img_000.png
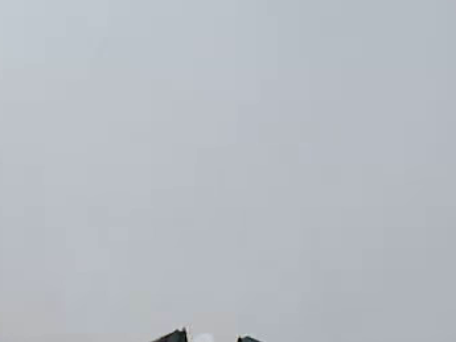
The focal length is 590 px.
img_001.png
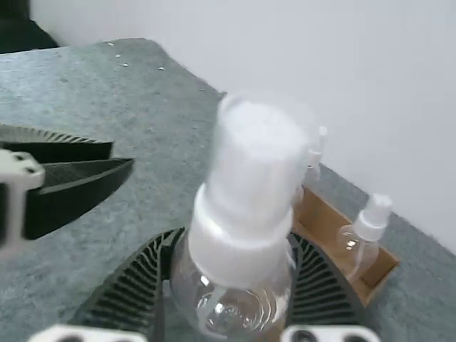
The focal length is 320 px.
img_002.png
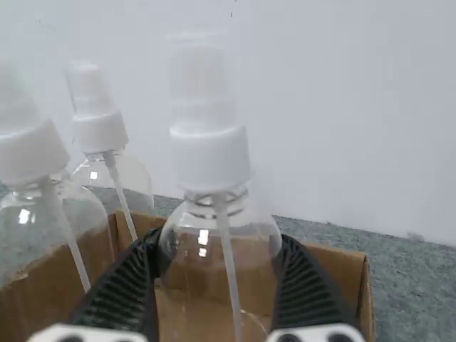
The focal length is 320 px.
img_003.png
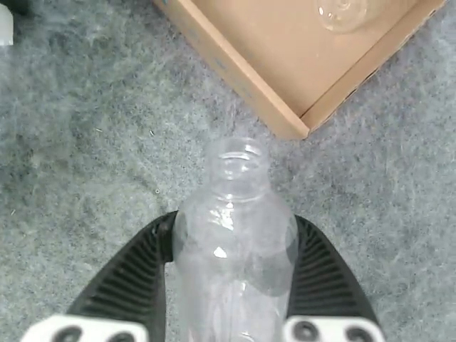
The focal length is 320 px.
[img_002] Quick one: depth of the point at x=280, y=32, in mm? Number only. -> 254
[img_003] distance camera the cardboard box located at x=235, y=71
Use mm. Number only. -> 182
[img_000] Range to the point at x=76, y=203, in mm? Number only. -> 611
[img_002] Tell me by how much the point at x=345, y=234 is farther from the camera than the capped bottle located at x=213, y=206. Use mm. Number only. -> 186
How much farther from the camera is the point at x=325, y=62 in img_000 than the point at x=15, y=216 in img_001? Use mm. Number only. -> 349
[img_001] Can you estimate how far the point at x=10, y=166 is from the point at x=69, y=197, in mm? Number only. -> 26
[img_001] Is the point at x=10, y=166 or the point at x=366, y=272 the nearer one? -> point at x=10, y=166
